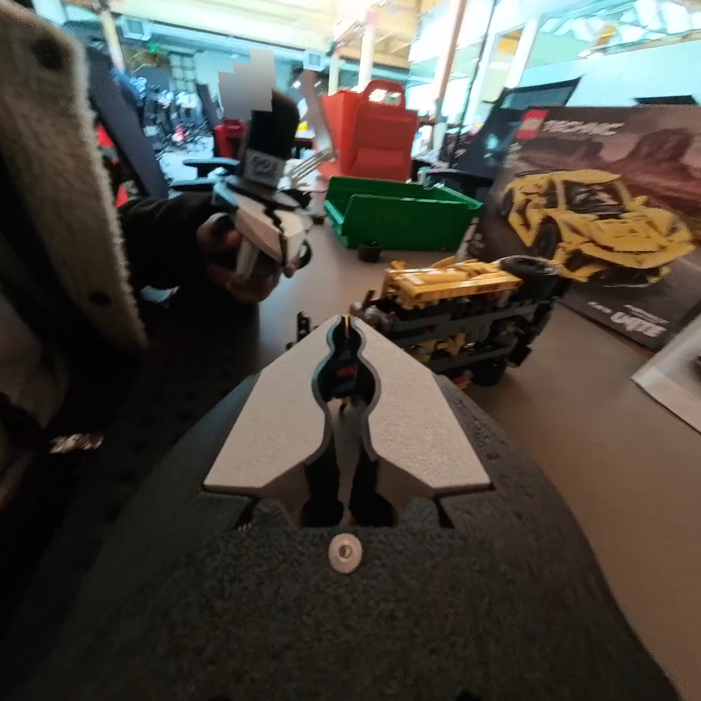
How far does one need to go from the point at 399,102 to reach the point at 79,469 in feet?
4.181

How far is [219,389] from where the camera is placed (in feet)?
0.797

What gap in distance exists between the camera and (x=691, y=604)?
0.174m

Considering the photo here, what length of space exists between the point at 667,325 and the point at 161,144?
519.9cm

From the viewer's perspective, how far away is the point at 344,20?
4.804 m

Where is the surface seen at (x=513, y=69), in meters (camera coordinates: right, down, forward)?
(2.560, -4.412, 4.619)

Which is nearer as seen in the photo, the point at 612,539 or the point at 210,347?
the point at 612,539

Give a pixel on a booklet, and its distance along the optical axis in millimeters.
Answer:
(675, 379), 312 millimeters

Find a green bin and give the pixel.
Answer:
[398,216]

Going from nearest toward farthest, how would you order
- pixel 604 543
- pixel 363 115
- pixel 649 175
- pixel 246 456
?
1. pixel 246 456
2. pixel 604 543
3. pixel 649 175
4. pixel 363 115

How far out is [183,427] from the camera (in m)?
0.210

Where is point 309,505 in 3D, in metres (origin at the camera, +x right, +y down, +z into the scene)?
(-0.027, 0.102, 0.194)

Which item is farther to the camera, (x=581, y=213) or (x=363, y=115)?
(x=363, y=115)

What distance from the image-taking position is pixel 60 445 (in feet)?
0.732

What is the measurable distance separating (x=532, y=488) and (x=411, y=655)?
0.133 ft

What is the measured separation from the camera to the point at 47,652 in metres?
0.120

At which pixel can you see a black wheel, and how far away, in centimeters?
(370, 250), 54.6 centimeters

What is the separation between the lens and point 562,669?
0.038m

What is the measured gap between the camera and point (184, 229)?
31.8 cm

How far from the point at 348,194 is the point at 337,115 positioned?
49.3 centimetres
